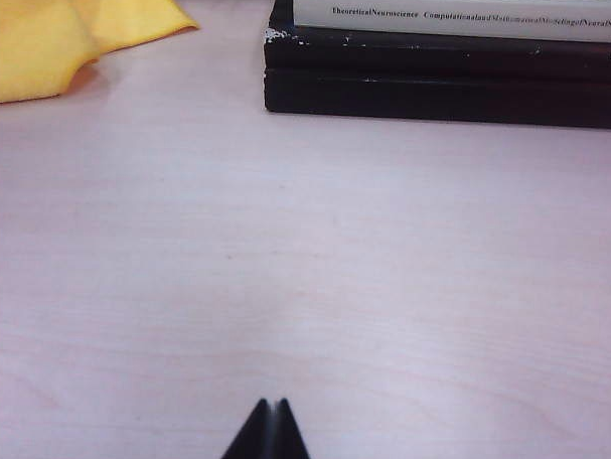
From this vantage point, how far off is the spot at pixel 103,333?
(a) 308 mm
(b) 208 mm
b
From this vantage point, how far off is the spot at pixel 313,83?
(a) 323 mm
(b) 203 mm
a
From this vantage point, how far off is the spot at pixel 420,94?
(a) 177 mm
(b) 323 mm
b
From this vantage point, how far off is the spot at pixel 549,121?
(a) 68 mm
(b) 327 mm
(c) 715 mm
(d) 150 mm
b
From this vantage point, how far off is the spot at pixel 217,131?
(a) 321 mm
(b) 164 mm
a
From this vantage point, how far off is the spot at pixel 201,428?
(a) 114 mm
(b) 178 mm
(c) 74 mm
b
